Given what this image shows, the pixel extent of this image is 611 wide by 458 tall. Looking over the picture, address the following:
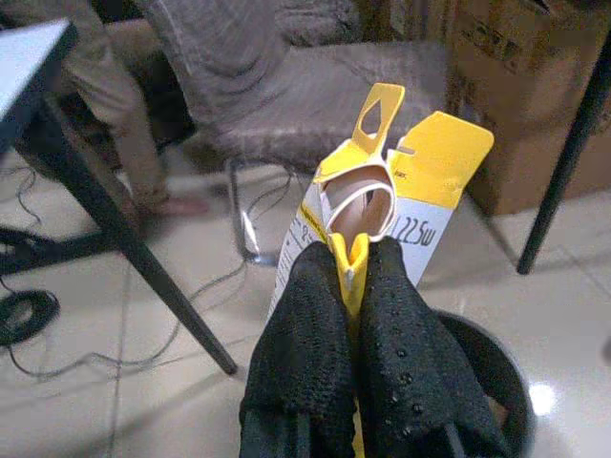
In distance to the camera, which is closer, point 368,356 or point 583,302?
point 368,356

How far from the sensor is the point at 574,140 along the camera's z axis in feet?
2.200

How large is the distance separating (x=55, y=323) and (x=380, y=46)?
1076 mm

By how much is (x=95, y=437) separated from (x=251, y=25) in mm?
943

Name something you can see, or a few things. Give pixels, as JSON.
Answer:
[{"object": "yellow-and-white carton", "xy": [367, 206]}]

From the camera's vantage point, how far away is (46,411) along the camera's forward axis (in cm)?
87.5

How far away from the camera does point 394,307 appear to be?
0.069 m

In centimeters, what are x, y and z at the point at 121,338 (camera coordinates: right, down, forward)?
(-46.2, 27.1, 96.8)

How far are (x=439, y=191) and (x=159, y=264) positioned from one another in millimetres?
530

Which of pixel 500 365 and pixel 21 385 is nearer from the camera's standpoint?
pixel 500 365

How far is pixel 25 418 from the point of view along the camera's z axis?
2.861ft

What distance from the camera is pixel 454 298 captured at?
0.914 m

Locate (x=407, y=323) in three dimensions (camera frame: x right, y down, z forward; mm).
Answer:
(17, 16, 66)

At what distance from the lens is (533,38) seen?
730 millimetres

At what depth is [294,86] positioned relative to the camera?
837 millimetres

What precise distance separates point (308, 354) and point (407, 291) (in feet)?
0.075

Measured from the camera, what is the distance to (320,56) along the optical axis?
91.3cm

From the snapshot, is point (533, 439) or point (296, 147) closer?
point (533, 439)
